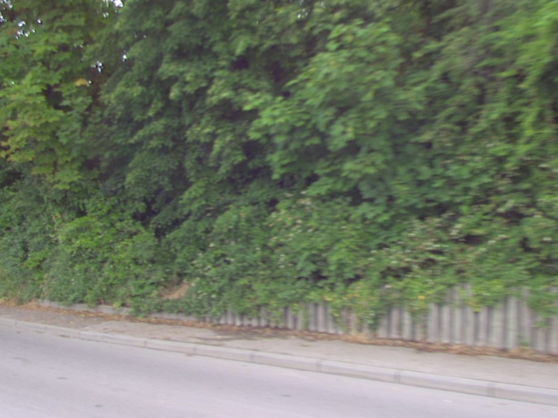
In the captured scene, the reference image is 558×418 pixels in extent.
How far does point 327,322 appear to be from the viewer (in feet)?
29.1

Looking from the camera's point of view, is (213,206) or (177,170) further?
(177,170)

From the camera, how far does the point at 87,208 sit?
12.4 m

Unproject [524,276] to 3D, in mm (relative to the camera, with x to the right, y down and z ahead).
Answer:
(3039, 827, 7596)

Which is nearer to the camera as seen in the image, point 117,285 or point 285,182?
point 285,182

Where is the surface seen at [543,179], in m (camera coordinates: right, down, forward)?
(3.27, -0.36, 7.63)

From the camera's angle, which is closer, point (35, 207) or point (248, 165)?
point (248, 165)

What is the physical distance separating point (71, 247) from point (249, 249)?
440cm

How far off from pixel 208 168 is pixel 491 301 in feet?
17.3

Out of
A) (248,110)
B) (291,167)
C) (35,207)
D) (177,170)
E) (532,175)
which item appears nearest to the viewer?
(532,175)

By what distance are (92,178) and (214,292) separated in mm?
3953

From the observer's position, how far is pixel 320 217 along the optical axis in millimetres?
8989

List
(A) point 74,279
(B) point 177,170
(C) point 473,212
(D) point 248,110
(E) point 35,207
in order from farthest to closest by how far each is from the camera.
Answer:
(E) point 35,207
(A) point 74,279
(B) point 177,170
(D) point 248,110
(C) point 473,212

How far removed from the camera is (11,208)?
1387cm

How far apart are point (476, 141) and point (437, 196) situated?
0.89 m

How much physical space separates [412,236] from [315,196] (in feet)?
5.34

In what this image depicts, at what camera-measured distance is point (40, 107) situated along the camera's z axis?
36.4 feet

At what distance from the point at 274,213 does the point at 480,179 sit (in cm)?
325

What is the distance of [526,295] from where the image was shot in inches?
292

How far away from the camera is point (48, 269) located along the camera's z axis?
12.7 m

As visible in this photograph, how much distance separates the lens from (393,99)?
26.2 ft

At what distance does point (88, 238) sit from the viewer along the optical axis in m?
11.9

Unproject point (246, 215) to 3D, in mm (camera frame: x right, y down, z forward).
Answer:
(-539, 101, 9725)
